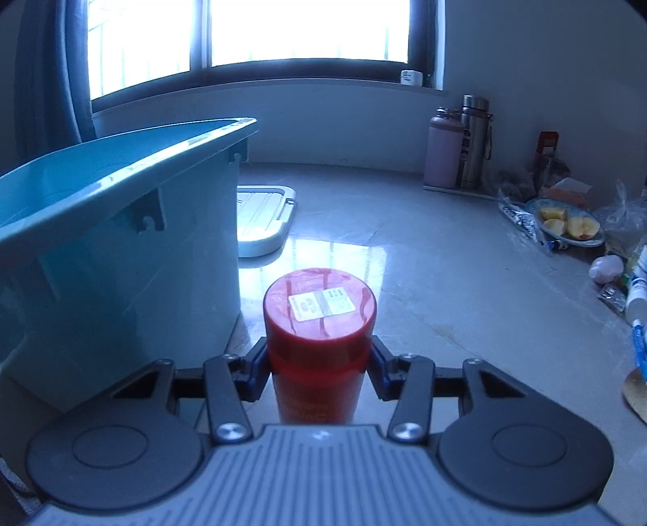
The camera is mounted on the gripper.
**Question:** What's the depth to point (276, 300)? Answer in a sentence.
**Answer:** Measured from the camera, point (276, 300) is 11.6 cm away.

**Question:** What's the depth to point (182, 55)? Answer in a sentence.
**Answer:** Measured from the camera, point (182, 55) is 75.6 cm away.

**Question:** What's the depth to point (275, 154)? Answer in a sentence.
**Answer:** Measured from the camera, point (275, 154) is 77.6 cm away.

